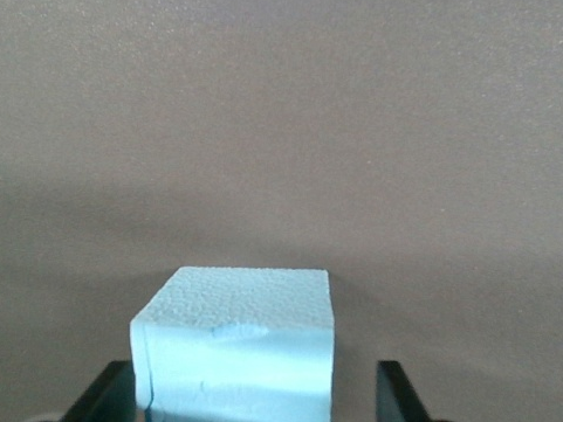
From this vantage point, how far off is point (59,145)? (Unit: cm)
Estimated at 16.9cm.
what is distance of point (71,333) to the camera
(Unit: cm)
Approximately 18.1cm.
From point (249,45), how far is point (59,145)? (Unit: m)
Approximately 0.081m.
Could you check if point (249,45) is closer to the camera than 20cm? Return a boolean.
True
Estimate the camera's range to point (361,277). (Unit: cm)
17.6cm from the camera.
